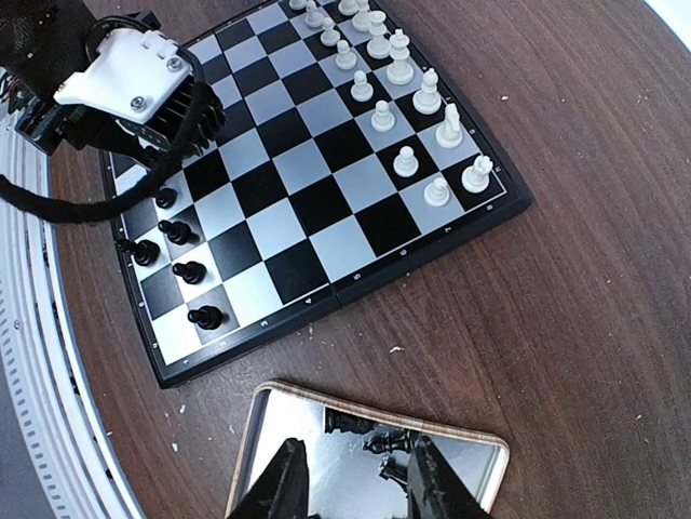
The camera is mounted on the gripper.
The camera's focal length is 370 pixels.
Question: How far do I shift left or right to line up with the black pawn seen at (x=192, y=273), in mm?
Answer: 106 mm left

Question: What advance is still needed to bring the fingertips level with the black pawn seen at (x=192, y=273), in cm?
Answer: 13.9 cm

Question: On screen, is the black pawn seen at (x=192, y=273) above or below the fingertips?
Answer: above

